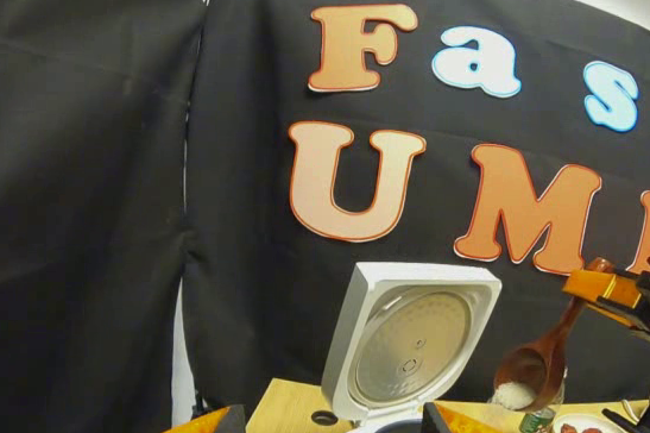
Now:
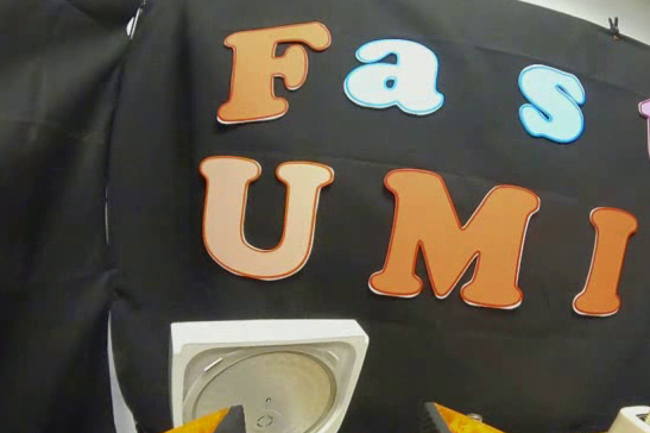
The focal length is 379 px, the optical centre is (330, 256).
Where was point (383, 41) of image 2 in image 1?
[464, 27]
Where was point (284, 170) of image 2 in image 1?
[378, 138]
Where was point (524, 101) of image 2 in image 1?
[588, 92]
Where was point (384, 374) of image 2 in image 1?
hidden
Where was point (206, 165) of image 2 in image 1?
[296, 130]
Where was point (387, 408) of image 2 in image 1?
hidden
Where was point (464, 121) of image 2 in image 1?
[538, 106]
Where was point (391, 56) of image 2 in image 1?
[473, 42]
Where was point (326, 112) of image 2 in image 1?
[414, 87]
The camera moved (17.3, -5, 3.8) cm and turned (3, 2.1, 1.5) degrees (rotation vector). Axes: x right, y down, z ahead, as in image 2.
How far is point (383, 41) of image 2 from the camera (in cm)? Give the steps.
In image 1: (464, 27)
Lens distortion: too large to triangulate
Depth by eye ≈ 77.6 cm
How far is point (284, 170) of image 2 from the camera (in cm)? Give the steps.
In image 1: (378, 138)
Lens distortion: too large to triangulate
Depth by eye ≈ 82.1 cm
